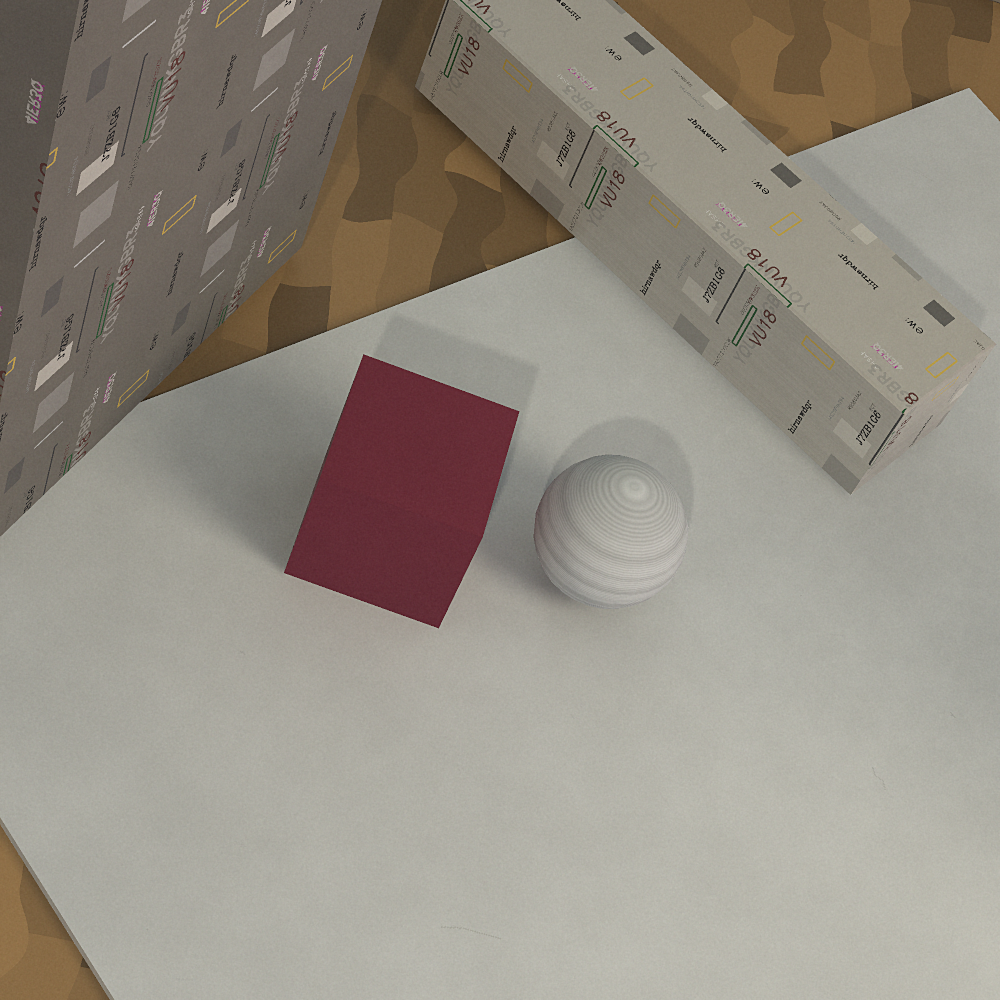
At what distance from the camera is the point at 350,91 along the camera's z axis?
27.26 inches

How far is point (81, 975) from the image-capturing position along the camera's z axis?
1.961 ft

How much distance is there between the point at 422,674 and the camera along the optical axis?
0.671m

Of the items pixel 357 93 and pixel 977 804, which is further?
pixel 357 93

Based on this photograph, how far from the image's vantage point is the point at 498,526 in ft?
2.321

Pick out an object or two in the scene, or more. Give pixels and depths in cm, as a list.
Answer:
- ball [610,531]: 66.8 cm
- box [707,225]: 74.0 cm

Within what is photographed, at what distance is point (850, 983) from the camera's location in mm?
653

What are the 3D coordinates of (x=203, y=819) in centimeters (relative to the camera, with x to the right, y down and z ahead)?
(-7.5, 8.1, 62.8)

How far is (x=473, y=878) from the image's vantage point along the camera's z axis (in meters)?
0.640

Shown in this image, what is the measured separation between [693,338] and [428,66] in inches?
4.85

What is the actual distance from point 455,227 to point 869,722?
0.202 m

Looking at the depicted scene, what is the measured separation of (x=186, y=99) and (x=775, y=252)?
0.740ft

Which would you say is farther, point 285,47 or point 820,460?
point 820,460

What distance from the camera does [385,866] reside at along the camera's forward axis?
0.634 m

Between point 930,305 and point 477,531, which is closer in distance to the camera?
point 477,531

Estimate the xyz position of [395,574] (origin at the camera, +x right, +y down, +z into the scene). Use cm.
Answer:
(-2.8, 2.0, 66.7)

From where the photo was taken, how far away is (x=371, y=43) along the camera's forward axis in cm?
81.1

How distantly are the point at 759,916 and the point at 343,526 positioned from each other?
0.494ft
